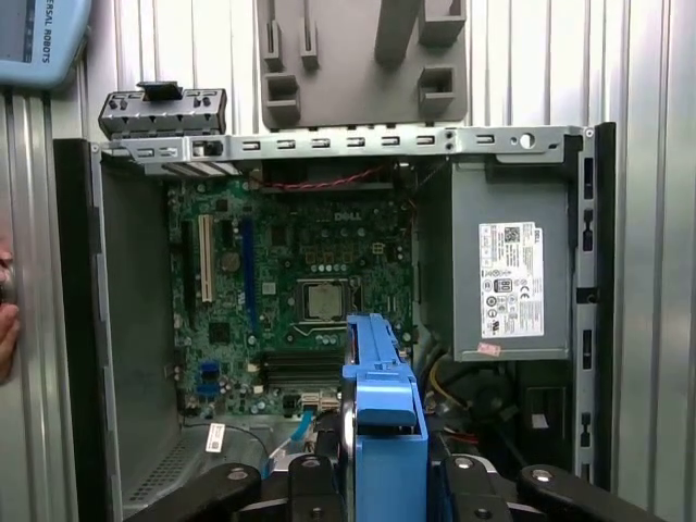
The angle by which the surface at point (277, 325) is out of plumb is 90°.
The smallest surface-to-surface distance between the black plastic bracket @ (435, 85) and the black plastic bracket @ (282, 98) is 11.5 cm.
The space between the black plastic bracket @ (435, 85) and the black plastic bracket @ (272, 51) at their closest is 13.3 cm.
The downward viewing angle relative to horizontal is 88°.
